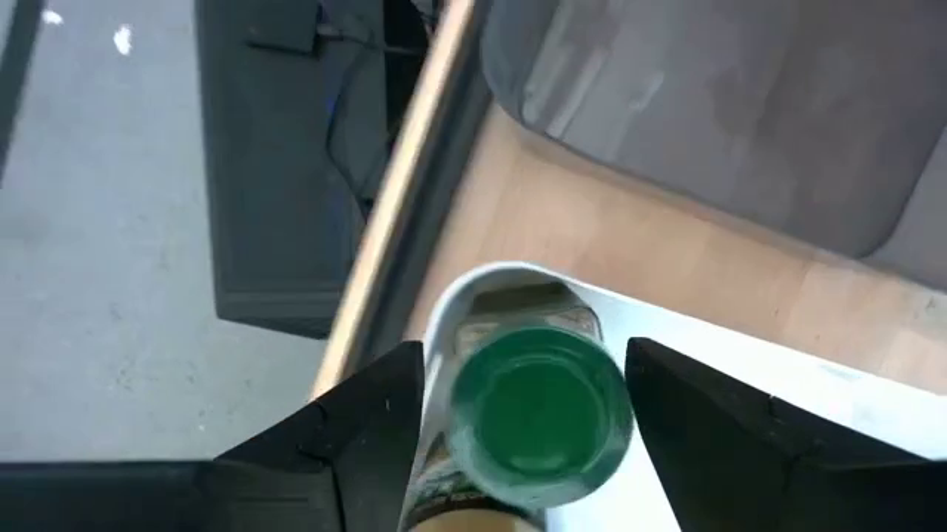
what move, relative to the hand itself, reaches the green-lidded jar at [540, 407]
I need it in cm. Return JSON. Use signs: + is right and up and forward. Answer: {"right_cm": 0.4, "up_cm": -0.9, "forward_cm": -0.7}
